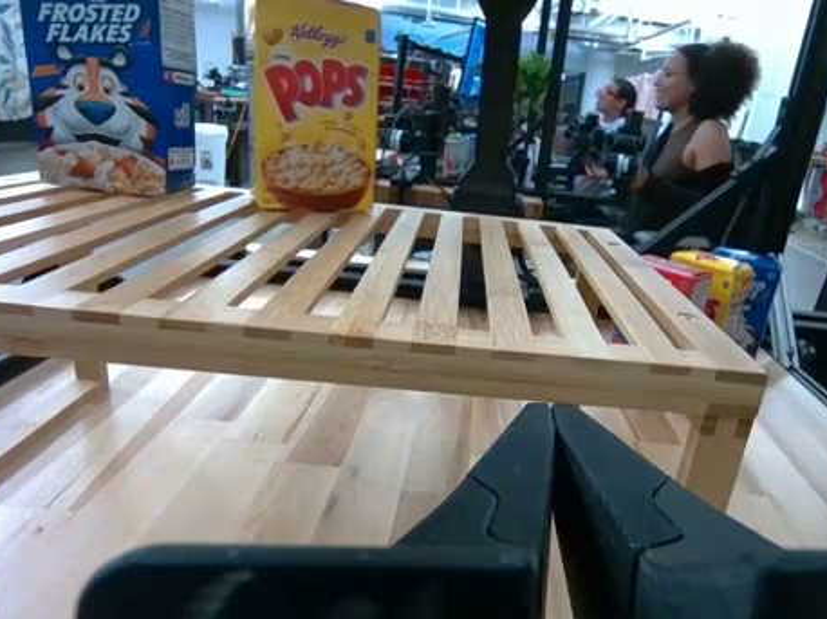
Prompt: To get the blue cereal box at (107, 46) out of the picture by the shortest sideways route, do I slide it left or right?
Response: Left

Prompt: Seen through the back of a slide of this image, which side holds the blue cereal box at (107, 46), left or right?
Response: Right

